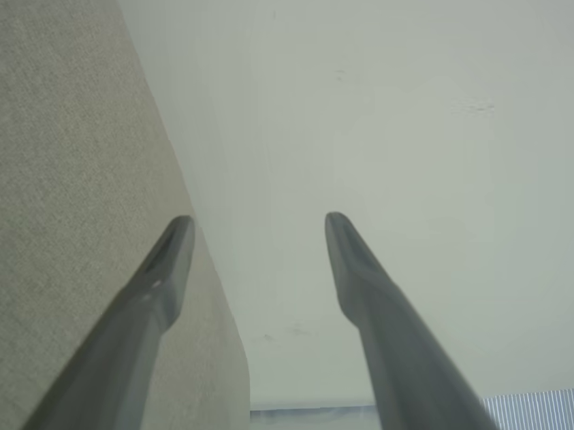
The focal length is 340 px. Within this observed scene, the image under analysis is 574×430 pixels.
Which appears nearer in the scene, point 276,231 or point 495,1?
point 495,1

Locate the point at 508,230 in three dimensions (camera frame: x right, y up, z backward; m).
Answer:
(0.500, -0.035, -0.766)

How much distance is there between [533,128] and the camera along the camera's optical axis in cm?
61.4

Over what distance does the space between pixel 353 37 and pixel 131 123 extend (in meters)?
0.375

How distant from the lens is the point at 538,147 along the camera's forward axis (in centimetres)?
63.7

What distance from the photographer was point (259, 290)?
85.4 cm

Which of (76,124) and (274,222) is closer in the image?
(76,124)

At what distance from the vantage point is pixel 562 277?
873mm

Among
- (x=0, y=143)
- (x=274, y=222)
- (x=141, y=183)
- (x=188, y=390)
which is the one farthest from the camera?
(x=274, y=222)

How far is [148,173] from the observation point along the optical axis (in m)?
0.311

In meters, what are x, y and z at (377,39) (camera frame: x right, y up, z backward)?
(0.139, 0.272, -0.507)

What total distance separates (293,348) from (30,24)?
3.305ft

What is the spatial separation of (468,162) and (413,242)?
0.708 ft

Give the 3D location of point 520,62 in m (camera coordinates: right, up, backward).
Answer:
(0.383, 0.251, -0.539)

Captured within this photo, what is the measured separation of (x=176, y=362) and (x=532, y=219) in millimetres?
788

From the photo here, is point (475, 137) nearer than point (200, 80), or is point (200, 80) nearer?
point (200, 80)

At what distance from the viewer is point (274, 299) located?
34.59 inches

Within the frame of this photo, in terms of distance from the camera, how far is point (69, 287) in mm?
194

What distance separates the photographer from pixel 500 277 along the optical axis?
86.6cm

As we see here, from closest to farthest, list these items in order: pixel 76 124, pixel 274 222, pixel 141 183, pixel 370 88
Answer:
pixel 76 124 → pixel 141 183 → pixel 370 88 → pixel 274 222

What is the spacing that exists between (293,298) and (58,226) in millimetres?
740

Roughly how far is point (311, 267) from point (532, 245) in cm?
52.2

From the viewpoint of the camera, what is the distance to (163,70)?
1.689 ft
